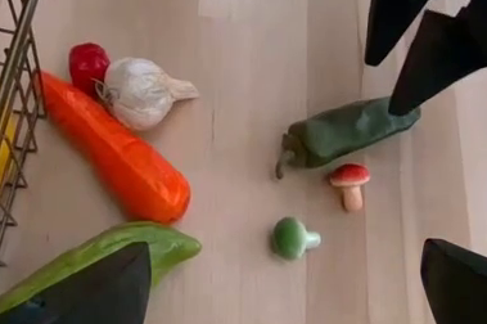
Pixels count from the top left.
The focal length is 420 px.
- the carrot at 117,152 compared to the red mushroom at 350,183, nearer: carrot
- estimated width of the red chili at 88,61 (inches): 1.0
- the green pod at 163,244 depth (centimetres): 24.7
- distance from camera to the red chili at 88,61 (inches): 11.0
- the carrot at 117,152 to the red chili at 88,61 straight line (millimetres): 71
